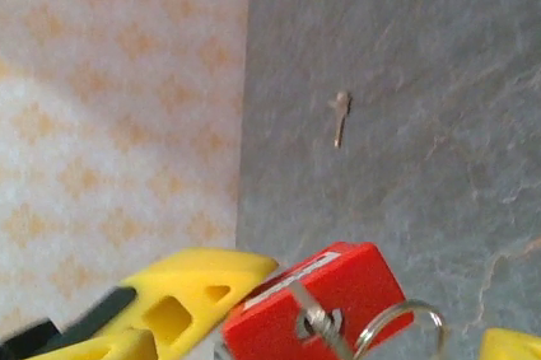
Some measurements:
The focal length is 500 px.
Which way does the small key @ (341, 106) need to move relative to the camera to reach the red padlock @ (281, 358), farther or closer?
closer
With respect to the picture, does the red padlock head down or up to reach the small key?
up
State whether the gripper appears to the left or right of the small key in the photo.
left
